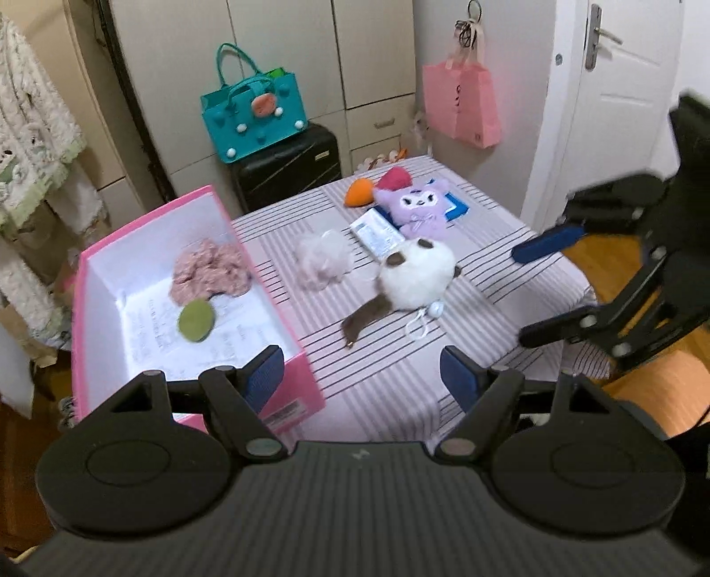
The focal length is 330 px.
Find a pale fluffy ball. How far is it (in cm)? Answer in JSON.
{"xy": [320, 260], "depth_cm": 37.7}
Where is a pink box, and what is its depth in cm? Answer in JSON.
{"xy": [301, 385], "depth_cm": 23.9}
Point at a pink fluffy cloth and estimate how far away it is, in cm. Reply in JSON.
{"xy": [208, 273], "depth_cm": 37.4}
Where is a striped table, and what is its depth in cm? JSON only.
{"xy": [399, 355], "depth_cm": 33.1}
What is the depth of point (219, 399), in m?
0.08
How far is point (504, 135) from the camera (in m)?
0.95
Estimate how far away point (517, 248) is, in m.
0.23
